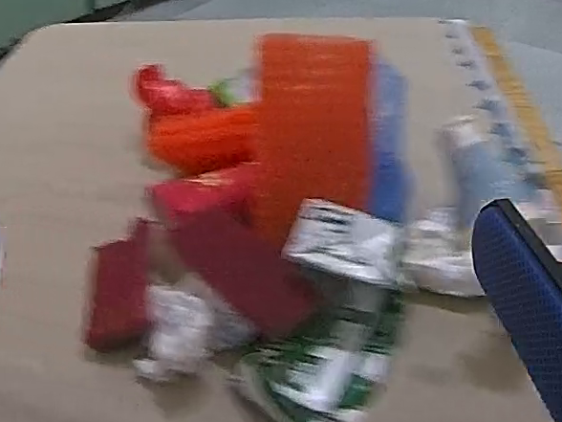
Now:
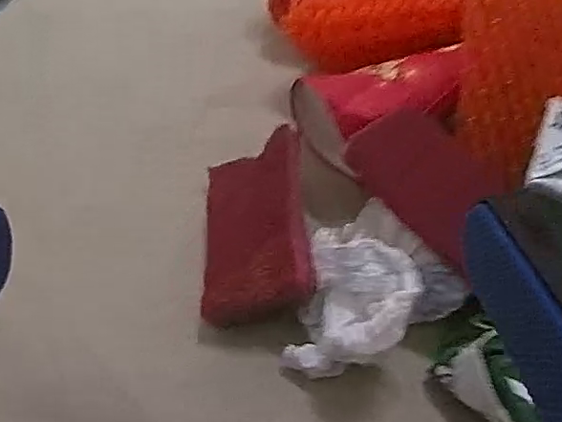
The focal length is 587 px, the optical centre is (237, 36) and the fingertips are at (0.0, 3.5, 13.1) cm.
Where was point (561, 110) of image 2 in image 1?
[316, 207]
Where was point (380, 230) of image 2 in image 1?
[190, 286]
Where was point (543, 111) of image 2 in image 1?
[299, 209]
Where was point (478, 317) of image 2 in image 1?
[264, 344]
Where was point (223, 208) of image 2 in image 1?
[100, 273]
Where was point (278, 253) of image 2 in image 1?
[128, 300]
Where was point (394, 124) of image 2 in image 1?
[203, 219]
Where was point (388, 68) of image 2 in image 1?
[210, 178]
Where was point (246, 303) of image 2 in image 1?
[113, 334]
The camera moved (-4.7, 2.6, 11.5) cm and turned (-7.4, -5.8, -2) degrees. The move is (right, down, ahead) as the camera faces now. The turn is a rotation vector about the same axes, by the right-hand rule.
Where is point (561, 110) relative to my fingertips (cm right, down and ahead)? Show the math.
In image 1: (316, 207)
Lens distortion: too large to triangulate
Estimated depth ≈ 18.7 cm
Right of the camera ≈ 11.7 cm
Down from the camera ≈ 2.7 cm
Offset = (right, down, depth) - fingertips = (11.7, 2.7, 18.7) - (0.0, 3.5, 13.1) = (11.7, -0.8, 5.6) cm
Would closing now pinch that exact spot? no
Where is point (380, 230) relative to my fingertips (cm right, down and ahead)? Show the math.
In image 1: (190, 286)
Lens distortion: too large to triangulate
Estimated depth ≈ 19.5 cm
Right of the camera ≈ 5.1 cm
Down from the camera ≈ 6.8 cm
Offset = (right, down, depth) - fingertips = (5.1, 6.8, 19.5) - (0.0, 3.5, 13.1) = (5.1, 3.3, 6.4) cm
Would closing now pinch that exact spot? no
